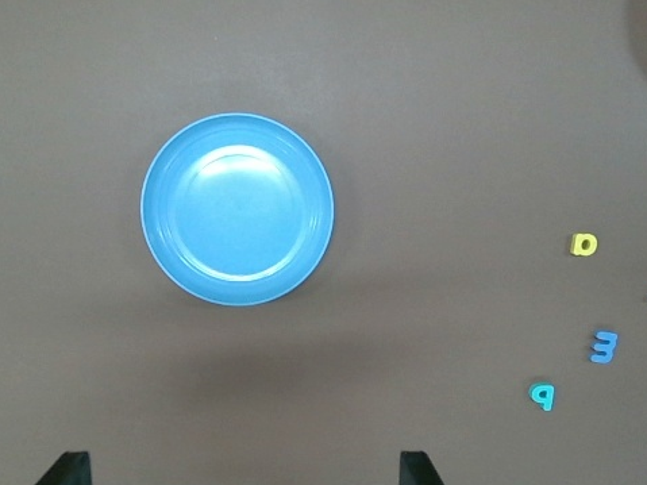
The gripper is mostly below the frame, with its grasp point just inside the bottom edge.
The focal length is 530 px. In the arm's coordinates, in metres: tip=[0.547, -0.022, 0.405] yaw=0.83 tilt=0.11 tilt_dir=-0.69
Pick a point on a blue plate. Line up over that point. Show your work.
Blue plate: at (238, 192)
Where the gripper would land: (267, 250)
Offset right in the image ≈ -0.029 m
Offset up in the image ≈ 0.061 m
Image right, in the arm's axes = (cos(yaw), sin(yaw)) = (cos(0.83), sin(0.83)) = (0.675, 0.738)
Image up, in the arm's axes = (-sin(yaw), cos(yaw)) = (-0.738, 0.675)
Move = offset right × image right + offset up × image up = -0.029 × (0.675, 0.738) + 0.061 × (-0.738, 0.675) = (-0.065, 0.020) m
New position = tip + move = (0.547, -0.022) + (-0.065, 0.020) = (0.482, -0.002) m
Length of the move = √((-0.065)² + 0.020²) = 0.068 m
Lined up before the move (within 0.02 m)? 0.068 ≥ 0.02, so no
